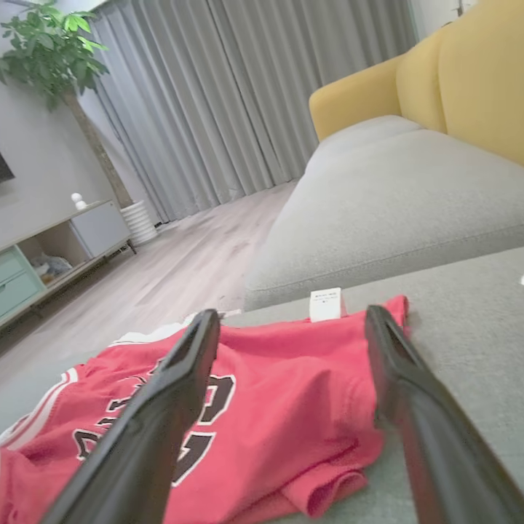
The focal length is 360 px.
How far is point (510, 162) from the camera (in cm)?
67.5
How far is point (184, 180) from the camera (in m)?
3.79
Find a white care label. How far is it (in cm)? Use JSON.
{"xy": [327, 303], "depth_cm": 29.3}
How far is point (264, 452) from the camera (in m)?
0.19
